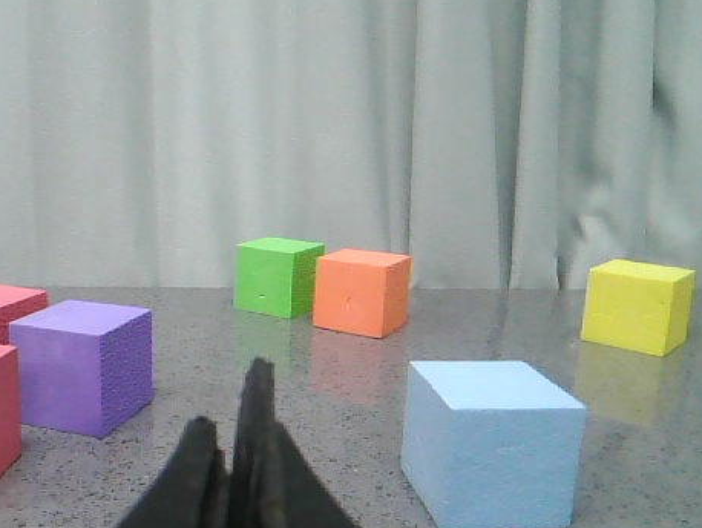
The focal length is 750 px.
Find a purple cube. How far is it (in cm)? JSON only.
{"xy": [86, 352], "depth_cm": 40.7}
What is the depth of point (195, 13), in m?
0.713
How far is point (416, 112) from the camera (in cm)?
73.6
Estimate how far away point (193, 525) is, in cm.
8.5
